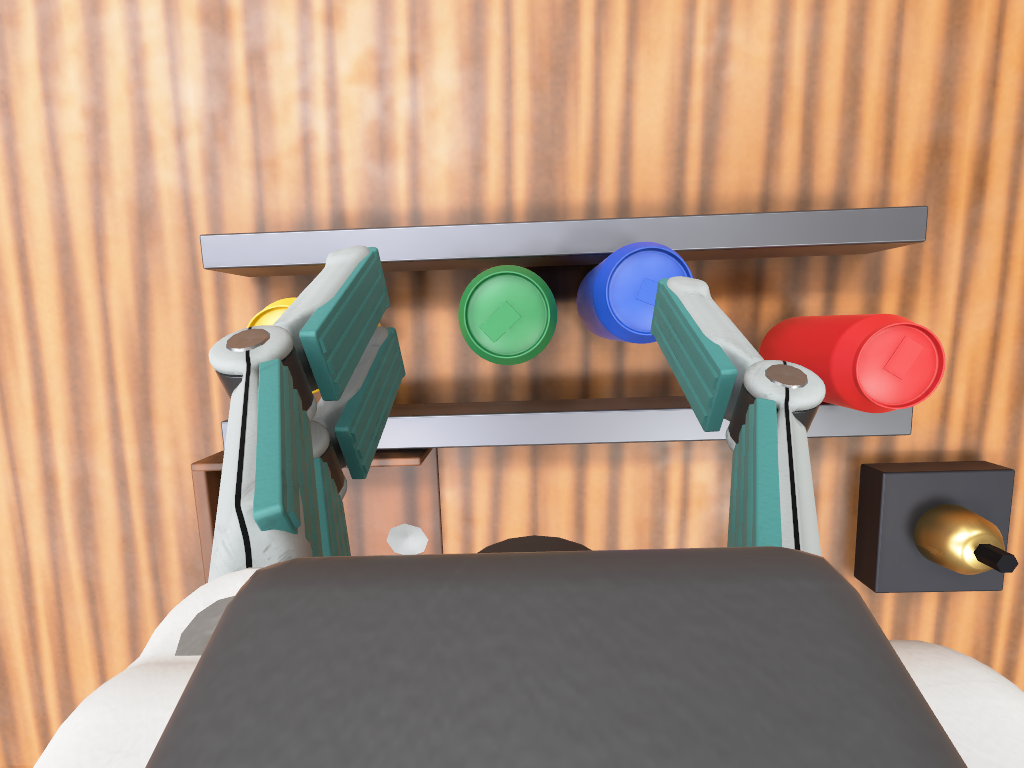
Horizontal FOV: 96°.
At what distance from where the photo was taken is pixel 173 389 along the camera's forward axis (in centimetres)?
42.5

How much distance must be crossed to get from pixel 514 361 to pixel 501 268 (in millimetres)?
60

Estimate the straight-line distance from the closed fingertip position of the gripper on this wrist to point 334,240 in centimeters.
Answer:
27.1

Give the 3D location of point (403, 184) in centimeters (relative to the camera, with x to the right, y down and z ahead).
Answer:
(-9.4, -17.2, 39.8)

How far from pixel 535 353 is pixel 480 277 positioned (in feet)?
0.199

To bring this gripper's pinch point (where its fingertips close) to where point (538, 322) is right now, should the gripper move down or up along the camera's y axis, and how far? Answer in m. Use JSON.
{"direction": "up", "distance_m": 0.024}

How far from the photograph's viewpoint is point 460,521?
0.435 m

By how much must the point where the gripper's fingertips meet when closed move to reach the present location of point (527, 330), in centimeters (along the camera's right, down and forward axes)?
(0.7, -1.9, 16.2)

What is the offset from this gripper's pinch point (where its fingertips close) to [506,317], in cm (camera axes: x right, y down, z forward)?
(-0.7, -2.7, 16.0)

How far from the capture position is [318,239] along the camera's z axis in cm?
34.7

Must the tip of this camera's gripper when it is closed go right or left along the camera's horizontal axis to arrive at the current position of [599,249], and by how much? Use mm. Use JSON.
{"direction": "right", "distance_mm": 62}

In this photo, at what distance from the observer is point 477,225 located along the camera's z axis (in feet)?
1.125

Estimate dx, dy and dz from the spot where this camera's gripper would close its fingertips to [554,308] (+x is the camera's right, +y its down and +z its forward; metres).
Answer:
(0.024, -0.034, 0.168)

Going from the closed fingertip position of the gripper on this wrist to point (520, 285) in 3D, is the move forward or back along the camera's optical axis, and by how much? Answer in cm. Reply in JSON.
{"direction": "forward", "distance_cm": 15.8}

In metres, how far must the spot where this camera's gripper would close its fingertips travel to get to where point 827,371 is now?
0.272

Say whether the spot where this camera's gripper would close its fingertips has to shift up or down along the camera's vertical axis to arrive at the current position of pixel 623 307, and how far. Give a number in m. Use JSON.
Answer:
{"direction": "up", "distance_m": 0.033}

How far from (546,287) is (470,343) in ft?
0.201

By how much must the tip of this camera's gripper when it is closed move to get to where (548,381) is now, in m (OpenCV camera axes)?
(0.030, 0.012, 0.285)

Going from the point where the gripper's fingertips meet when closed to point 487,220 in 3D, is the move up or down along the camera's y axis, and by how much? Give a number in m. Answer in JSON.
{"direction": "up", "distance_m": 0.127}

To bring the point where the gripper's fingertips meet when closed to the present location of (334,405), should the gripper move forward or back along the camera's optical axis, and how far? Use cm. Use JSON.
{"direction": "back", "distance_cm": 1.8}
